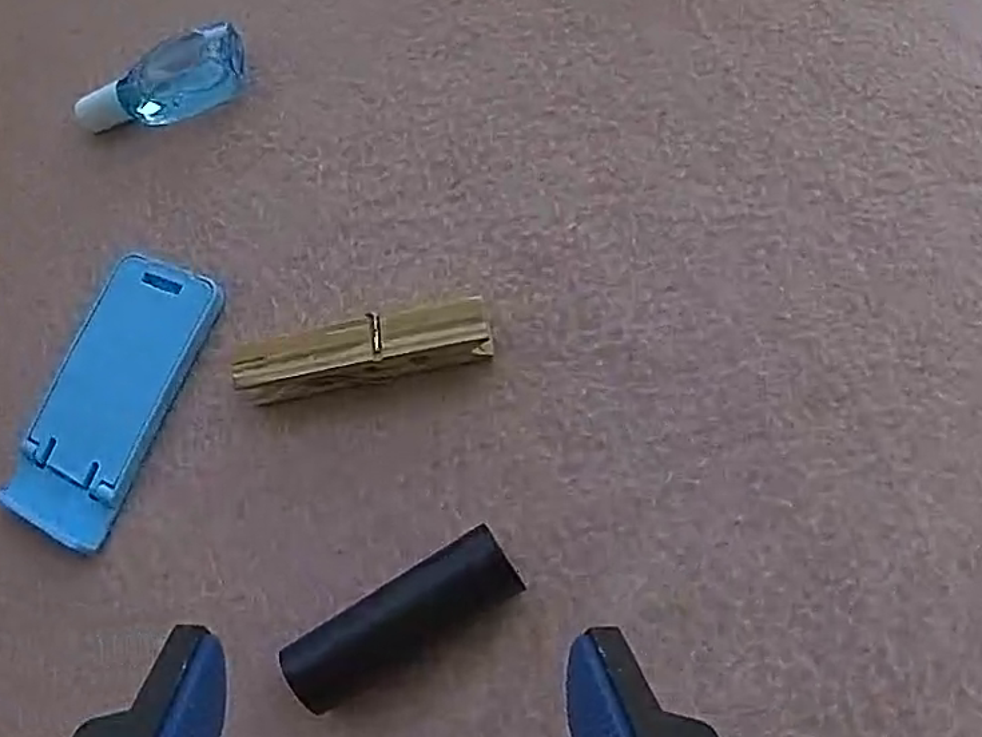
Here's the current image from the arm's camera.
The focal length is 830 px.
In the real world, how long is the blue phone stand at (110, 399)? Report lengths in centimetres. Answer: 7.8 centimetres
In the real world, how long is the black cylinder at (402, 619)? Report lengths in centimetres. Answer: 5.1 centimetres
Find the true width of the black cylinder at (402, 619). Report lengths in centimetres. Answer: 1.6 centimetres
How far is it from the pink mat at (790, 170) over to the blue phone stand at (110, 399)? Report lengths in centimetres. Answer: 18.2 centimetres
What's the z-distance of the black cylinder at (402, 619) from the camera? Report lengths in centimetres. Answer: 16.1 centimetres
